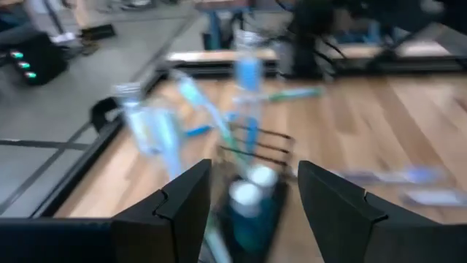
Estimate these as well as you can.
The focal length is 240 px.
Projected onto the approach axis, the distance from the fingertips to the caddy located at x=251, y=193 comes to 8 cm.
